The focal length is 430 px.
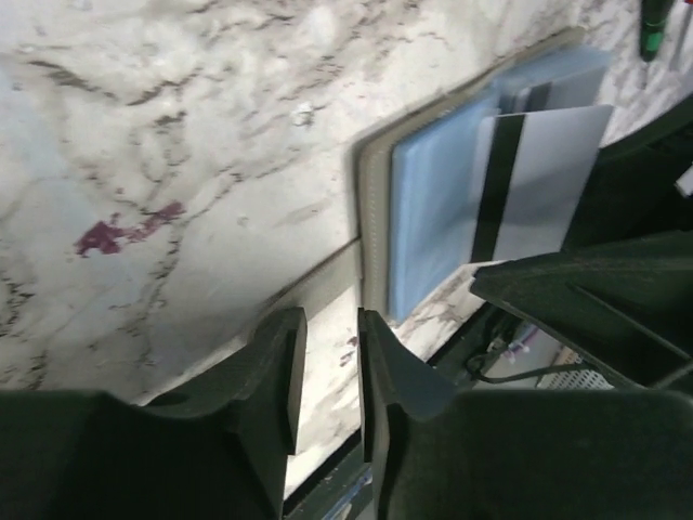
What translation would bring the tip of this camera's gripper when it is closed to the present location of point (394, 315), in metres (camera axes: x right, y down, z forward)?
(0.028, 0.005, 0.054)

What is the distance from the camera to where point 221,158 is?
0.355ft

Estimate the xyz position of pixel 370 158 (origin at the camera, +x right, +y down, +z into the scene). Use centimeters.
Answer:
(0.7, -3.5, 14.0)

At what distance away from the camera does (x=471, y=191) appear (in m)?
0.191

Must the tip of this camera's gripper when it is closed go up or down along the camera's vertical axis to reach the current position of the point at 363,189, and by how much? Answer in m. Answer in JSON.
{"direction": "up", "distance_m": 0.045}

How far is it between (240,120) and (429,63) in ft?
0.252

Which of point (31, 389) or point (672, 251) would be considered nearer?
point (31, 389)

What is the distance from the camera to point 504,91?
0.175 m

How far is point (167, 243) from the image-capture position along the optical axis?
0.109 meters

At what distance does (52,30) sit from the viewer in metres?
0.073

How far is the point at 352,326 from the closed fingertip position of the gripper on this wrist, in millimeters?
54

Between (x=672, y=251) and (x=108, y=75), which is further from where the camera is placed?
(x=672, y=251)

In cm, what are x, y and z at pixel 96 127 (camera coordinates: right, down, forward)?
(-5.1, -2.8, 8.5)

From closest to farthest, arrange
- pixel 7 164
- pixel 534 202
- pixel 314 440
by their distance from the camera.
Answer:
pixel 7 164 < pixel 534 202 < pixel 314 440

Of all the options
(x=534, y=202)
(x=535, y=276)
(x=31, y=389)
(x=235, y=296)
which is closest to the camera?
(x=31, y=389)

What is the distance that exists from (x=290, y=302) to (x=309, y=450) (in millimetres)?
121

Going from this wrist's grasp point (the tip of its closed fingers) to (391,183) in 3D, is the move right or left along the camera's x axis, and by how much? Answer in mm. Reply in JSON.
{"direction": "right", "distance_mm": 22}

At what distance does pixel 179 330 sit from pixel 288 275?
4.1 cm

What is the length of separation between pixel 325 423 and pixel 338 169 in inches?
5.98

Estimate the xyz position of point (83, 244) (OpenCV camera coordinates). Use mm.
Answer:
(-60, -5, 94)

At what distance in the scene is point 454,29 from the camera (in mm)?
149

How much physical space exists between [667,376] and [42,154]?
0.206 metres

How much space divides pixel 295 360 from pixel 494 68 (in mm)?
144

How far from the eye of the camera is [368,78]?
0.131 meters

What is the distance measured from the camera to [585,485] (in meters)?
0.029

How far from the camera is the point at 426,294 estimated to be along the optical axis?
0.211 metres
